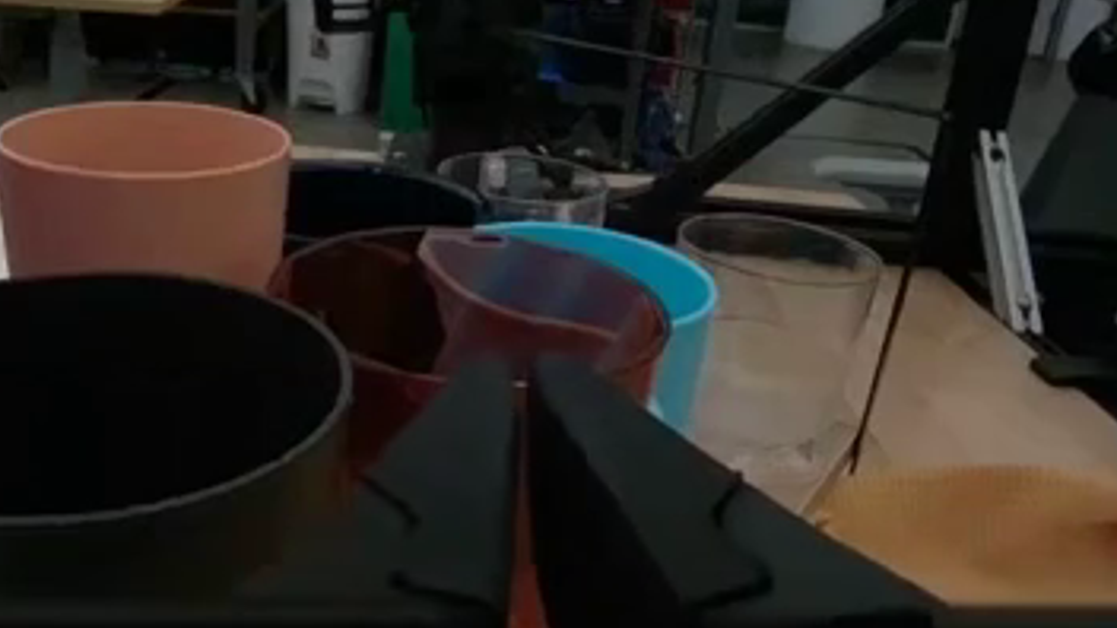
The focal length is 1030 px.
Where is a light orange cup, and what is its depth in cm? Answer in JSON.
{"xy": [141, 185], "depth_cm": 24.5}
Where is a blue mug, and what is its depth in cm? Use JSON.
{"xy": [693, 280], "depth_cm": 32.0}
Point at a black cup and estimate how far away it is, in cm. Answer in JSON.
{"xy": [65, 442], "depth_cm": 18.5}
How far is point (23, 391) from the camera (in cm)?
18.0
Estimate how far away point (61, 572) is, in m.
0.118
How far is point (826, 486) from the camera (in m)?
0.398
